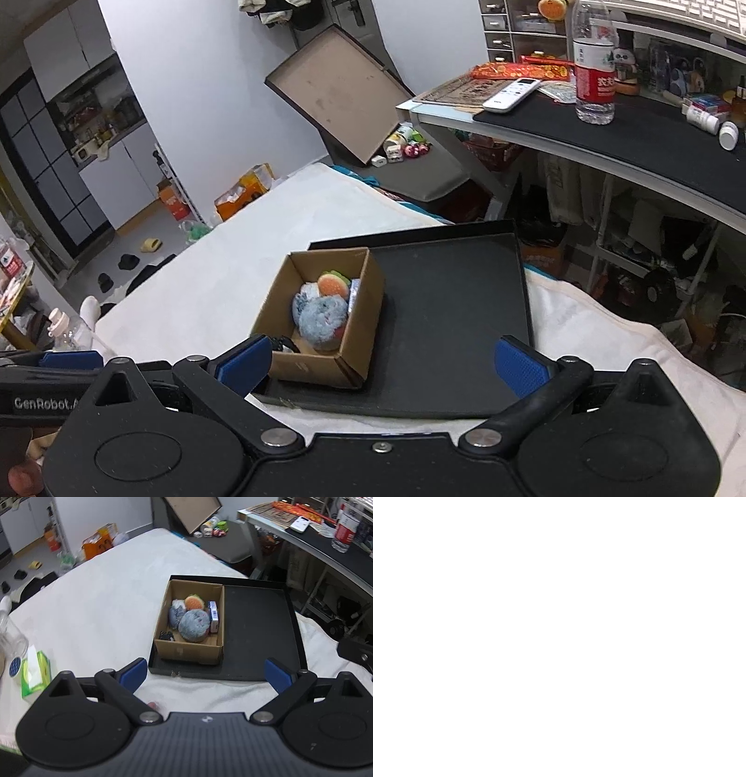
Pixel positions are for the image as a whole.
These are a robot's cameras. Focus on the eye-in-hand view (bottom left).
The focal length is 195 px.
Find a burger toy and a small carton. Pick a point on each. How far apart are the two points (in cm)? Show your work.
Burger toy: pixel (195, 602), depth ≈ 54.6 cm
Small carton: pixel (213, 616), depth ≈ 50.3 cm
Difference in the image plane ≈ 6.3 cm
Depth difference = 54.6 - 50.3 = 4.3 cm
Total distance = √(difference in the image plane² + depth difference²) = √(6.3² + 4.3²) = 7.6 cm
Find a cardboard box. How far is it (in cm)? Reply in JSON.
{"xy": [190, 652], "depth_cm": 43.1}
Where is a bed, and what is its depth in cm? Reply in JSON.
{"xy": [99, 596], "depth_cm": 62.3}
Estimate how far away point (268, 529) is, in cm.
58.2
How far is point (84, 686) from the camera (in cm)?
7.8
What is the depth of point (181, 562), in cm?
75.7
